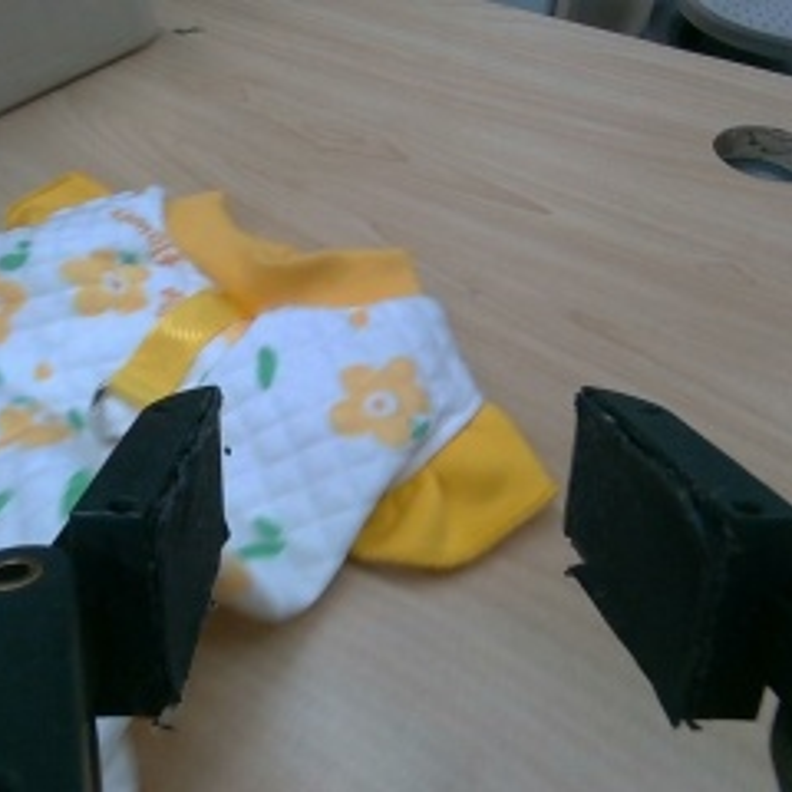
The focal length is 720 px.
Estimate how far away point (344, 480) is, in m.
0.191
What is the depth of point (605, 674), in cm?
17.5
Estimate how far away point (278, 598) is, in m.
0.180
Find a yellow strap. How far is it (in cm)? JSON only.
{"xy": [150, 377], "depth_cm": 22.2}
